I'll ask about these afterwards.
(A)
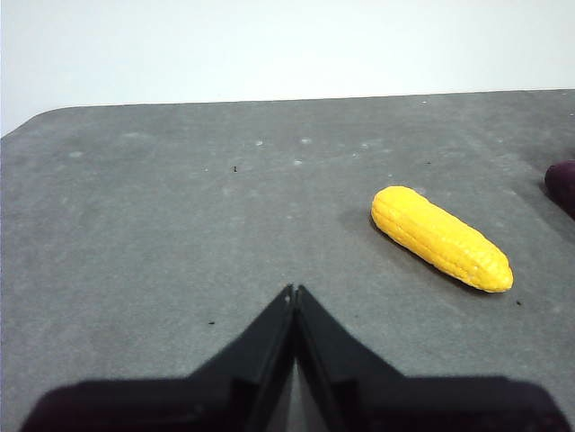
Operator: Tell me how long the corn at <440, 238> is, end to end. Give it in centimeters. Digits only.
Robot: 13.2
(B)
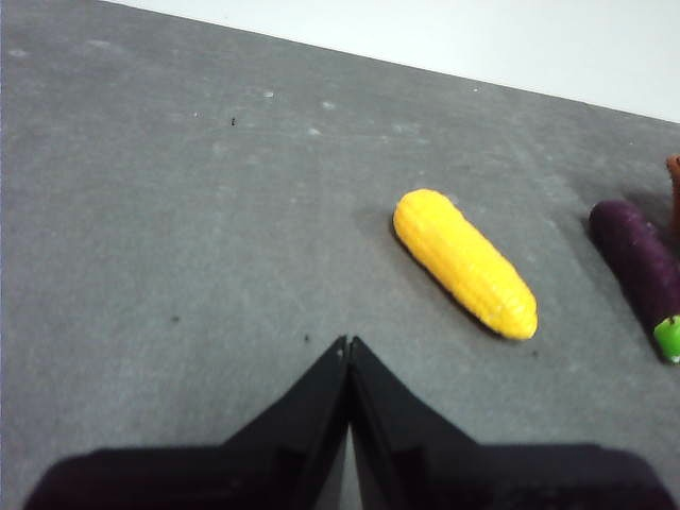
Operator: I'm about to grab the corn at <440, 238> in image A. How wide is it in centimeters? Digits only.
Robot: 4.3
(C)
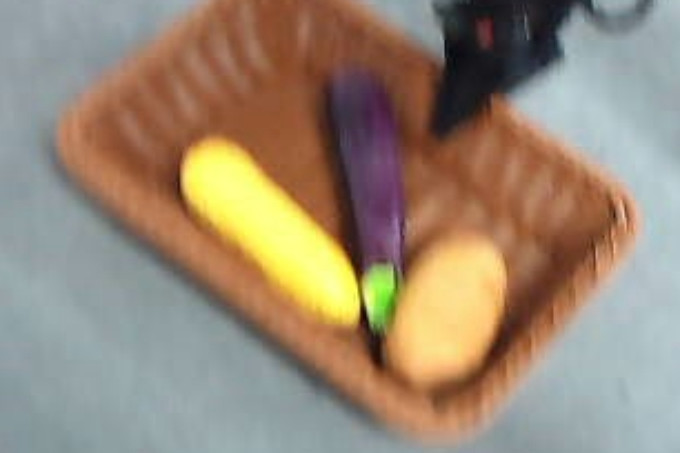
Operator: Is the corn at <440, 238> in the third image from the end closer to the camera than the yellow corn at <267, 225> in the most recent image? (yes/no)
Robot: Yes
